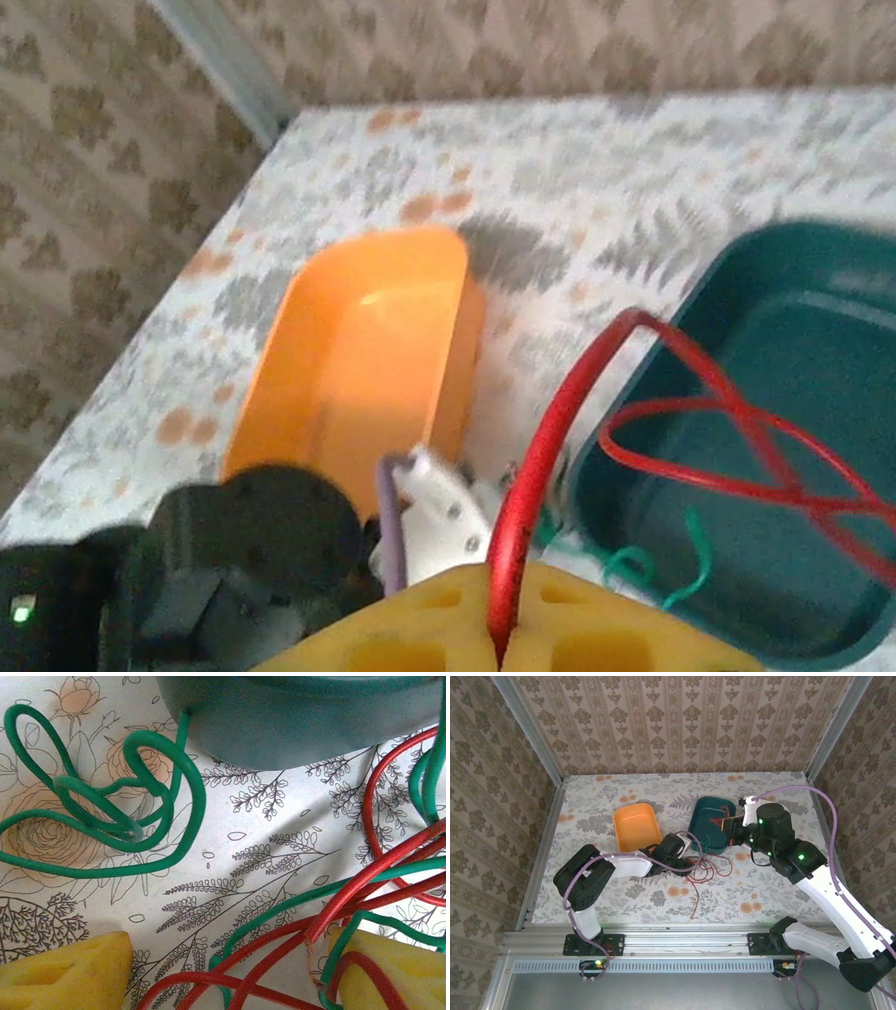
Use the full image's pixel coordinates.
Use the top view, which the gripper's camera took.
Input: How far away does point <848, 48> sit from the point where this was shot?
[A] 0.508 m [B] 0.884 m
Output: [A] 0.508 m
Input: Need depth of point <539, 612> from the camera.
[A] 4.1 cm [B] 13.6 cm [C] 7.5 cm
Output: [C] 7.5 cm
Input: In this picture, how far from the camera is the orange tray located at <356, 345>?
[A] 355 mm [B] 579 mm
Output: [B] 579 mm
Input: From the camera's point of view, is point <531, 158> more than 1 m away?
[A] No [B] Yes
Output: [A] No
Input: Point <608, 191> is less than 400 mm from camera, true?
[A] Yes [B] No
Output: [B] No
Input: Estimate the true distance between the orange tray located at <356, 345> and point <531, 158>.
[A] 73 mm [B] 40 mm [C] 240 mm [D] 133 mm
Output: [C] 240 mm
